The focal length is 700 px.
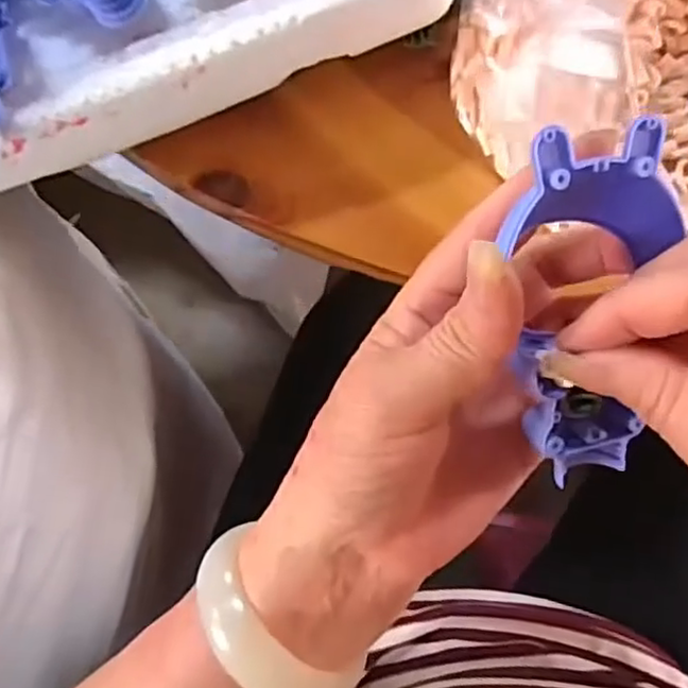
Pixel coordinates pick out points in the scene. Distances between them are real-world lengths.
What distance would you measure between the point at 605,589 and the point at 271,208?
382 millimetres

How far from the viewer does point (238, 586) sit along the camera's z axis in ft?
0.747

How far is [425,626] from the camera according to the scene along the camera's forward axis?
0.357 meters

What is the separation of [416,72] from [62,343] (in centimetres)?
24.9

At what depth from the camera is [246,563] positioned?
0.226 metres

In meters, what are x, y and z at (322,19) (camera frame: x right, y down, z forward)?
(-0.008, -0.130, 0.291)

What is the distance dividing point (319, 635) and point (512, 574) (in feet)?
1.175

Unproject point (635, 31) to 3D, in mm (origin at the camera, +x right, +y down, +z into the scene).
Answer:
(136, -145, 331)

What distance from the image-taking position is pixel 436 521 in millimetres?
213

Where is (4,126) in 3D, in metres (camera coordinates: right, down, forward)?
(-0.134, -0.085, 0.288)

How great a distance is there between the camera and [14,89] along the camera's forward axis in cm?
30.4

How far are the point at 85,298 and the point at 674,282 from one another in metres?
0.428

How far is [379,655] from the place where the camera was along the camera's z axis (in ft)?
1.123

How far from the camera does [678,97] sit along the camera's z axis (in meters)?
0.338

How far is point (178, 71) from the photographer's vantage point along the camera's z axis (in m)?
0.288

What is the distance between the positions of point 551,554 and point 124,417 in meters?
0.331

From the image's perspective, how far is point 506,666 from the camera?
1.105 ft

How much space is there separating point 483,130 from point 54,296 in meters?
0.271
